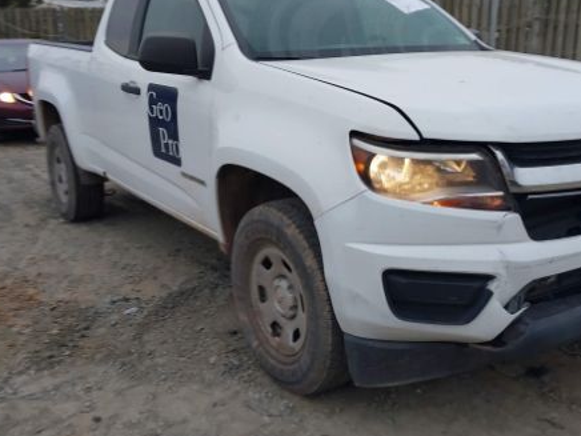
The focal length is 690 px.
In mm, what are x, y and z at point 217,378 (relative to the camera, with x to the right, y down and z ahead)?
(-340, 756, 3328)

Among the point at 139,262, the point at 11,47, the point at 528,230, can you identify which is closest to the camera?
the point at 528,230

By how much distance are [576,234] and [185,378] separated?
1906 mm

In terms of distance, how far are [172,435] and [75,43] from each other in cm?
402

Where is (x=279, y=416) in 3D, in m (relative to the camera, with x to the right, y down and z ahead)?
(-0.05, 0.85, 2.99)

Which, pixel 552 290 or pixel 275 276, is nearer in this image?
pixel 552 290

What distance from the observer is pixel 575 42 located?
911 centimetres

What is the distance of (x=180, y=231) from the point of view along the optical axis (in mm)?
5667

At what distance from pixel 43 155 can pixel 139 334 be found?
634cm

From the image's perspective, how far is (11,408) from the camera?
3.16 metres

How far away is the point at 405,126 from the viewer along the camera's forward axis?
235cm

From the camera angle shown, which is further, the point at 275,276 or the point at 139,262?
the point at 139,262

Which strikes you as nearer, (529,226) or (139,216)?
(529,226)

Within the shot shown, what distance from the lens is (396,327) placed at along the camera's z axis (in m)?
2.46

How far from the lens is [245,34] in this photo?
11.2 feet

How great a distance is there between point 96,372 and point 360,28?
2.23 metres

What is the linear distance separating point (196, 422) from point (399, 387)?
3.00 feet

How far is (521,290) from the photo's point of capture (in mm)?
2342

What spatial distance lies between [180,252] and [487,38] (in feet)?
23.6

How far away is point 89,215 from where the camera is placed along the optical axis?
19.5ft

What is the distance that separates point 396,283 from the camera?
239 cm

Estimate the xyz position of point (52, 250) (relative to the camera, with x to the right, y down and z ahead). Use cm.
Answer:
(-177, 24, 533)

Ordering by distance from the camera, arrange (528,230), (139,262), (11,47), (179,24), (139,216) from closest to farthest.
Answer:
(528,230), (179,24), (139,262), (139,216), (11,47)
